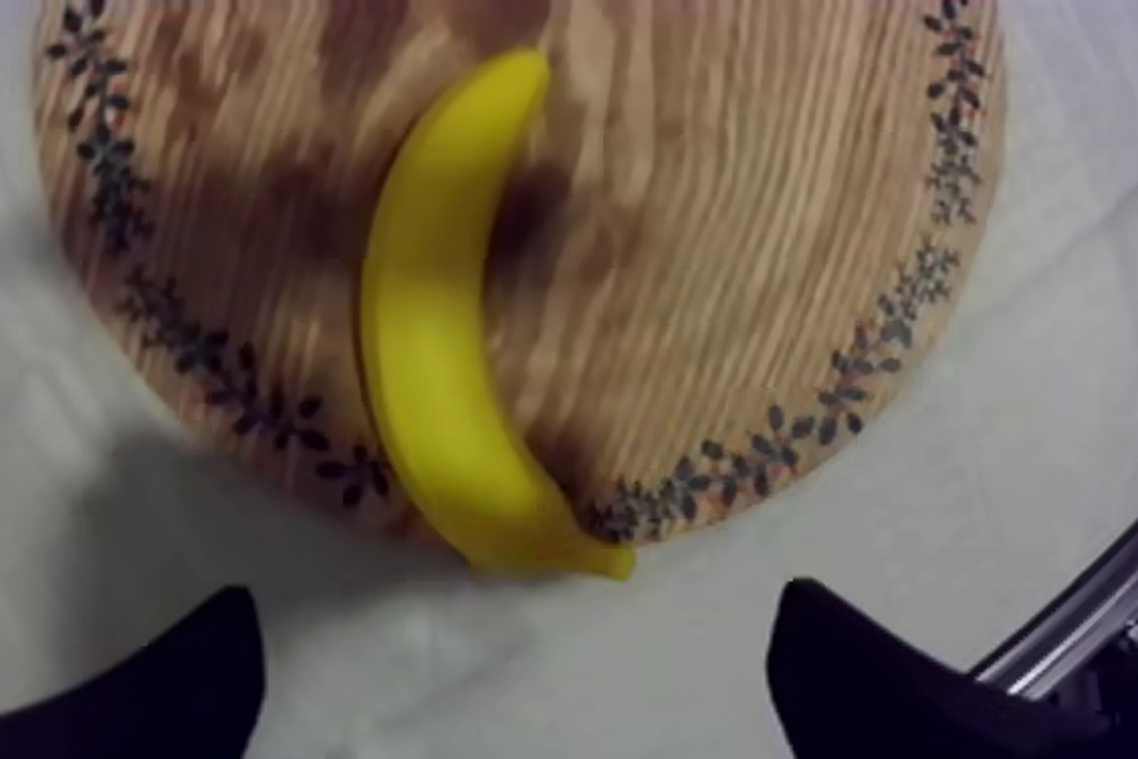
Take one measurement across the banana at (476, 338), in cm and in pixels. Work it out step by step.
True size ≈ 13.5 cm
Endpoints: (435, 106), (517, 569)
Apparent size = √((517 - 435)² + (569 - 106)²) = 470 px
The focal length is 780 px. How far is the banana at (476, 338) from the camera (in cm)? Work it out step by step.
Depth = focal length · true size / apparent size = 780 · 13.5 / 470 = 22.4 cm
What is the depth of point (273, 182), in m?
0.22
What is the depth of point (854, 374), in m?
0.24
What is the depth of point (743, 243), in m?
0.23
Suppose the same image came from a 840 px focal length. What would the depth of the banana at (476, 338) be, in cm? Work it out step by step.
Depth = focal length · true size / apparent size = 840 · 13.5 / 470 = 24.1 cm
